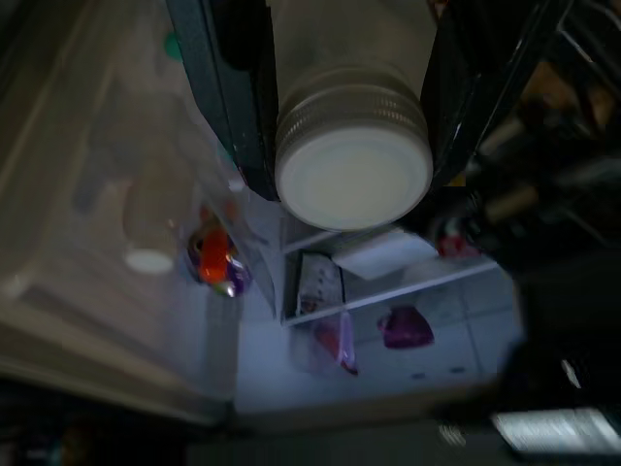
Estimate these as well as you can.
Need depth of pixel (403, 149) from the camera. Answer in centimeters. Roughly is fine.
Approximately 8 centimeters.
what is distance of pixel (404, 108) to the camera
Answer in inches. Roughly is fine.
Approximately 3 inches.
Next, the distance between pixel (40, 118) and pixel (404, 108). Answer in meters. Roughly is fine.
Approximately 0.32 meters.
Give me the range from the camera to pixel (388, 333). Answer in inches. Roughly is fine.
Approximately 31 inches.
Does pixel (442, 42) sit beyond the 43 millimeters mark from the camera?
Yep.
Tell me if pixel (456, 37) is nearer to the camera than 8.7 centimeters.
Yep.
